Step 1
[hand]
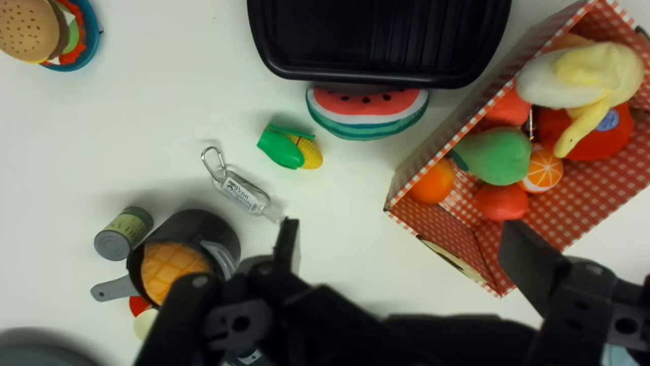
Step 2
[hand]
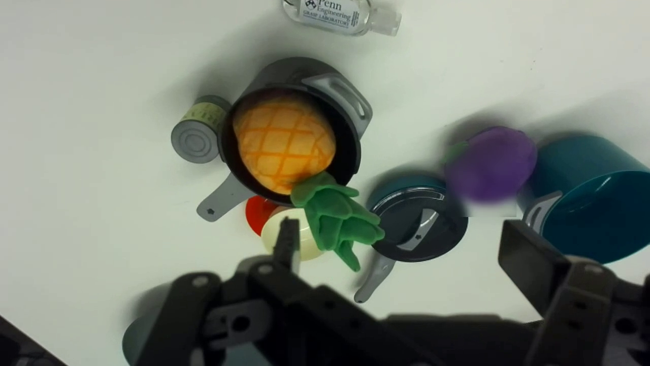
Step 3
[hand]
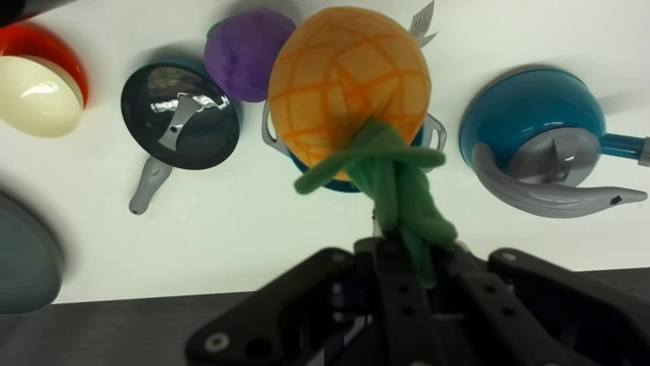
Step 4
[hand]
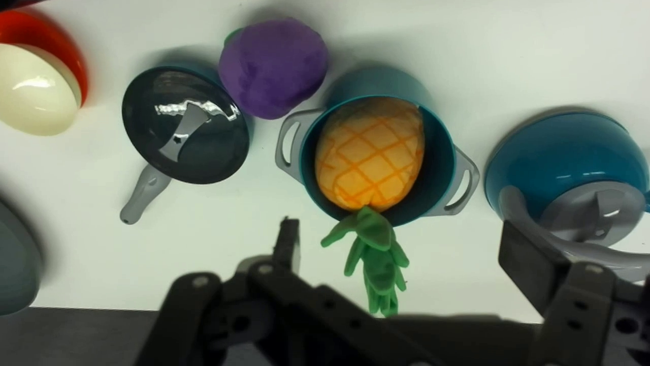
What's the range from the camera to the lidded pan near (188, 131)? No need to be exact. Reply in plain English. It's 31 cm away.
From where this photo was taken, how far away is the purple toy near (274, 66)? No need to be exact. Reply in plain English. Around 26 cm.
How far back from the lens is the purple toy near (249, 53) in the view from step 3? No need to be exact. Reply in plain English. Depth: 29 cm.
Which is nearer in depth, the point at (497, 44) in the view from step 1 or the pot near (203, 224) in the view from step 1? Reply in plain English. Closer: the point at (497, 44) in the view from step 1
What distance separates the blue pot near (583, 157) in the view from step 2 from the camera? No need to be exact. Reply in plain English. Around 34 cm.
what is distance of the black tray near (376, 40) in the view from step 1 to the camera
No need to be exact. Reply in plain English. Somewhere near 40 cm.
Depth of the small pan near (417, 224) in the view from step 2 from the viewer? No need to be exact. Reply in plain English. Depth: 40 cm.
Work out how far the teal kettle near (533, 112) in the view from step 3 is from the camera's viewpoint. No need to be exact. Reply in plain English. 31 cm or so.
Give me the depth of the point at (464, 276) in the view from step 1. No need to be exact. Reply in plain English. That's 53 cm.
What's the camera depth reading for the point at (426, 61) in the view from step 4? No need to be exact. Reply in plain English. 31 cm.
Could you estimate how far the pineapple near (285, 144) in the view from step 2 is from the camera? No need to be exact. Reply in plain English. Roughly 28 cm.
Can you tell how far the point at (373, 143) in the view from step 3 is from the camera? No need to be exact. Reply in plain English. I'd estimate 15 cm.
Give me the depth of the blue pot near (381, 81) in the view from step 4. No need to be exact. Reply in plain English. 27 cm from the camera.
